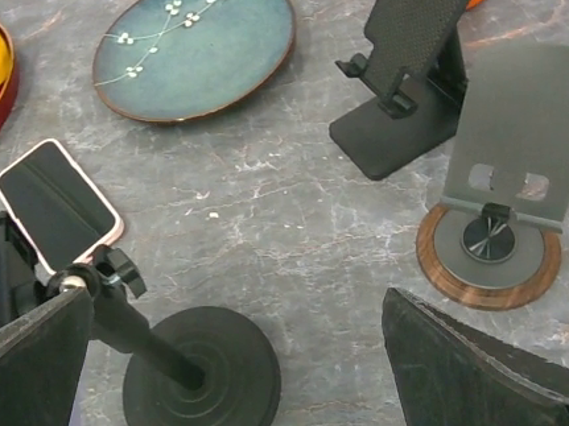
how much do we shift the wrist sideways to center the fingers on the black phone stand seen at (201, 380)
=> left 25 mm
In which lateral direction, left or right, does the teal plate seen at (210, 36) sit relative to the gripper?
=> left
Does the TCP fall short of the black phone stand seen at (201, 380) after 100 mm along its heading?
=> no
would 600 mm of forward travel leave the gripper short of the teal plate seen at (210, 36)
=> no
